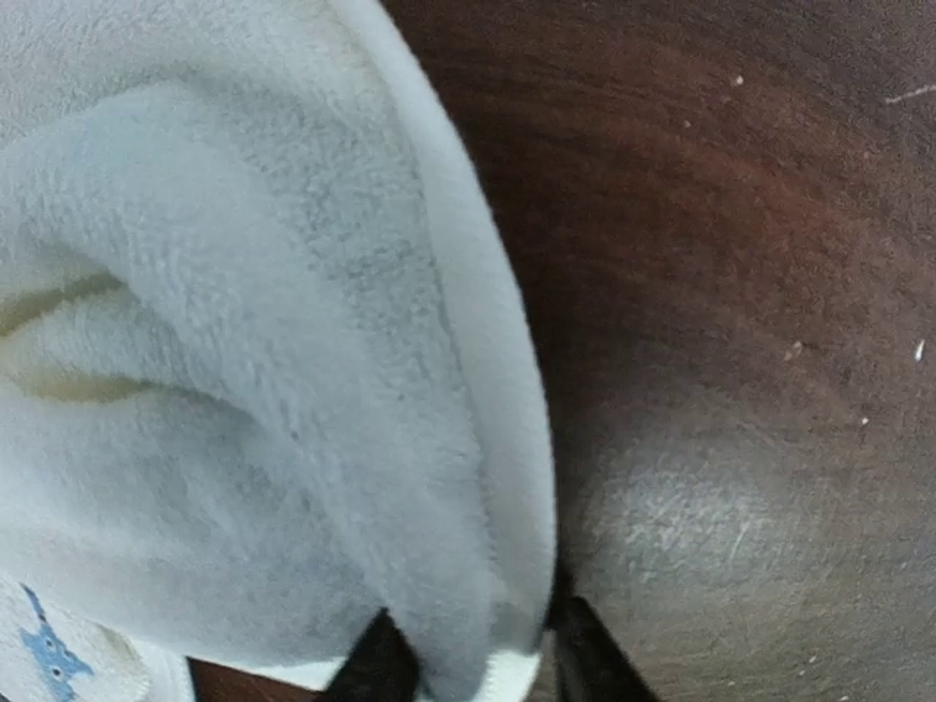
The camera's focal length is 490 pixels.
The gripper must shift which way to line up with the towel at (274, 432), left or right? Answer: Left
